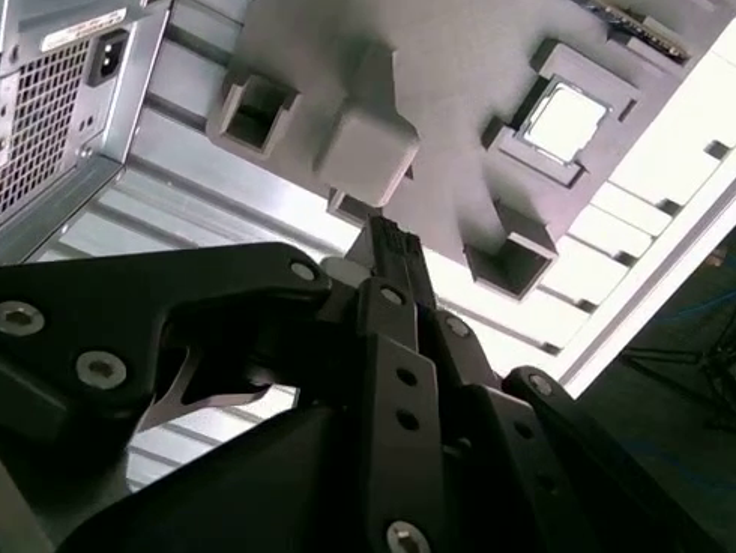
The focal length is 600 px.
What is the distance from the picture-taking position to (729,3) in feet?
0.927

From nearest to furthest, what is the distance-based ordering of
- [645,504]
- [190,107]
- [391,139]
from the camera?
[645,504], [391,139], [190,107]

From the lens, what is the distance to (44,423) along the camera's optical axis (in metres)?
0.067

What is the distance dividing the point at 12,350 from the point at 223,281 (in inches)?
1.49

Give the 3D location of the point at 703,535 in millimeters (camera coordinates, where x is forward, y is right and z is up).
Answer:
(94, 53, -41)

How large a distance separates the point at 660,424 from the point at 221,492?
1703 mm

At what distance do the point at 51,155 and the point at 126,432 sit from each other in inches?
9.40

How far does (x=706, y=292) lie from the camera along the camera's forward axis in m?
1.356

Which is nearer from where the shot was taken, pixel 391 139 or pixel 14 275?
pixel 14 275

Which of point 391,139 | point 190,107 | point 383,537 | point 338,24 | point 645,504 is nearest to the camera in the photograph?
point 383,537

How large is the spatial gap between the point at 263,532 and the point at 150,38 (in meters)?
0.304

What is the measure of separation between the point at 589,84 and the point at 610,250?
0.375 feet

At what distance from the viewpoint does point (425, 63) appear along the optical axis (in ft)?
1.043

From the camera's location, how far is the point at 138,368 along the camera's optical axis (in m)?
0.075

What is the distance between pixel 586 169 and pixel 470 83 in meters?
0.084

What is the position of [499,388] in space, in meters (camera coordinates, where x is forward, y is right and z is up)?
(0.115, 0.025, -0.022)

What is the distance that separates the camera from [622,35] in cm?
29.9

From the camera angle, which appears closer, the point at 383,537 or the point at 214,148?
the point at 383,537

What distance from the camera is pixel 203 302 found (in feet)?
0.309

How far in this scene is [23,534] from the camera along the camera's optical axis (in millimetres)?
66

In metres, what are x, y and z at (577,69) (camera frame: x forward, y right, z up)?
(0.309, 0.106, 0.105)

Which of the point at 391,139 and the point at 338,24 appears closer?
the point at 391,139

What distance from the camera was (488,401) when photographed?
99mm
